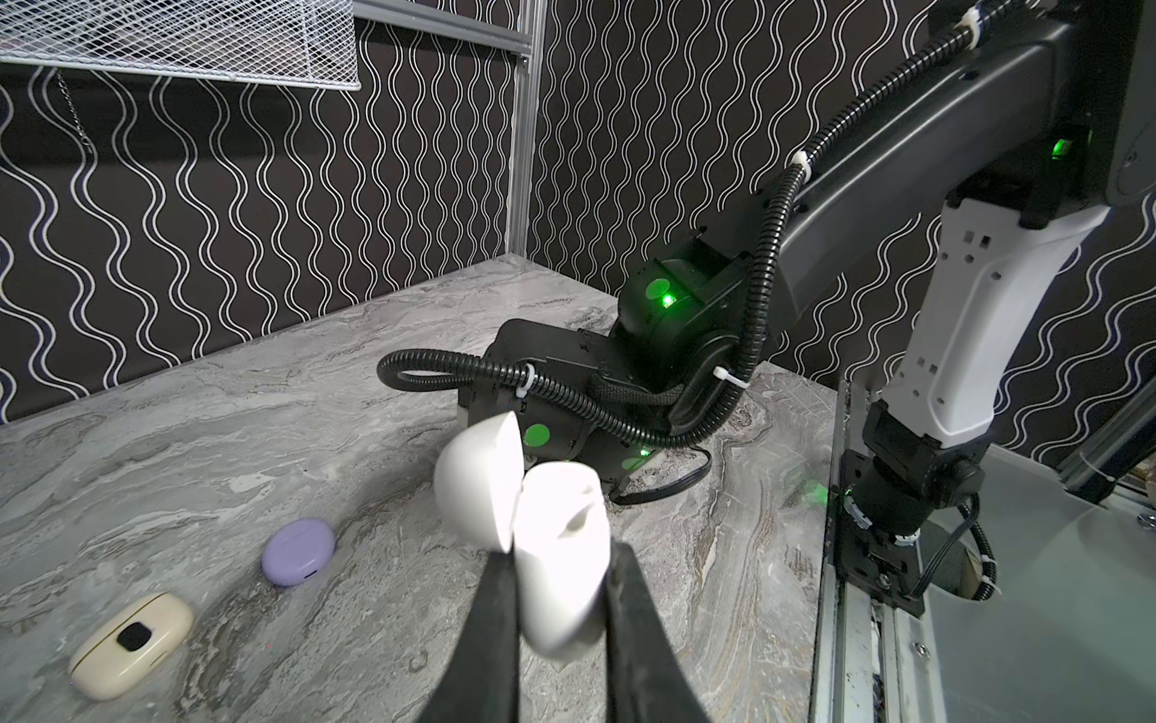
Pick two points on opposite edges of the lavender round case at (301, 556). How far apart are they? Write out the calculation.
Real size ≈ 4.6 cm
Edges: (282, 528), (314, 574)
Size in the image = sqrt((314 - 282)^2 + (574 - 528)^2) = 56 px
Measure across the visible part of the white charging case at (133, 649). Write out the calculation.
Real size ≈ 4.1 cm
Edges: (109, 621), (151, 669)
Size in the image = sqrt((151 - 109)^2 + (669 - 621)^2) = 64 px
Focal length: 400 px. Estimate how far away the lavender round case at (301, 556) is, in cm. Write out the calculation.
Depth = focal length * real size / size in the image = 400 * 4.6 / 56 = 32.9 cm
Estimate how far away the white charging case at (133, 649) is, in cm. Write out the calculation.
Depth = focal length * real size / size in the image = 400 * 4.1 / 64 = 25.6 cm
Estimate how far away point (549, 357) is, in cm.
20.8
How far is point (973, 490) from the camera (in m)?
0.370
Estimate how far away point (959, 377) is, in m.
0.320
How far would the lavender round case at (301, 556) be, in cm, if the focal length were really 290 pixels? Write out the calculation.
Depth = focal length * real size / size in the image = 290 * 4.6 / 56 = 23.8 cm
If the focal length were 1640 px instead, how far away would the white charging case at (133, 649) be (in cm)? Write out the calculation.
Depth = focal length * real size / size in the image = 1640 * 4.1 / 64 = 105.1 cm
